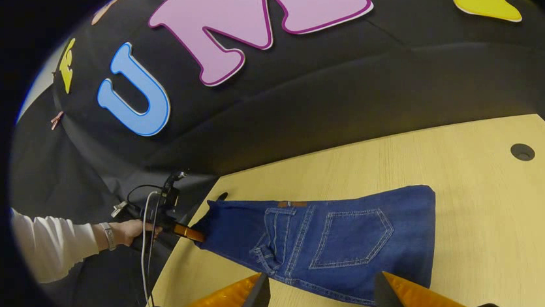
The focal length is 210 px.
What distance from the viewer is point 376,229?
0.782ft

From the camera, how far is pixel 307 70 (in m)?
0.345

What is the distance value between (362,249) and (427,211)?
0.110m

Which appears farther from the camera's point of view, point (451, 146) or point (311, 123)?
point (311, 123)

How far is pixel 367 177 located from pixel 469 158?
208 millimetres

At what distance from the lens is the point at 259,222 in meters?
0.446

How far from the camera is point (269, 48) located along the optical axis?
327 millimetres

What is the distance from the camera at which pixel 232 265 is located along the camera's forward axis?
1.302 feet

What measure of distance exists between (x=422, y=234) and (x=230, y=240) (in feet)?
1.389

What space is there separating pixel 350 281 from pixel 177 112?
0.547 m

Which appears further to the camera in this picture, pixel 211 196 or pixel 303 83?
pixel 211 196

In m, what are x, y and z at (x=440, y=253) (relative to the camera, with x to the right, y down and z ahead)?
(0.207, 0.138, 0.170)

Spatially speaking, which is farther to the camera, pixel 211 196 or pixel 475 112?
pixel 211 196

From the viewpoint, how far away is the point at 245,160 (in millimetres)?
649

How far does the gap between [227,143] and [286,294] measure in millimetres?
451

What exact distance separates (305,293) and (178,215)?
2.876 feet

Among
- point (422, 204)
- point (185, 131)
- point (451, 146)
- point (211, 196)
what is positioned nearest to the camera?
point (422, 204)

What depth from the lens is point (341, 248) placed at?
0.251 m

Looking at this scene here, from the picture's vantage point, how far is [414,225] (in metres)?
0.208

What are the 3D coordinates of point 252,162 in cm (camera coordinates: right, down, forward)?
(-6.4, 3.0, 65.2)

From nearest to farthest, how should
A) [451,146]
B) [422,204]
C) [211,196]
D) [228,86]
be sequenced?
[422,204]
[451,146]
[228,86]
[211,196]

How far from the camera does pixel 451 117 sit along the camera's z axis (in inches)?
12.09

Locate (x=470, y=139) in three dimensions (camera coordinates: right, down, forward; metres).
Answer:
(0.372, -0.052, 0.269)
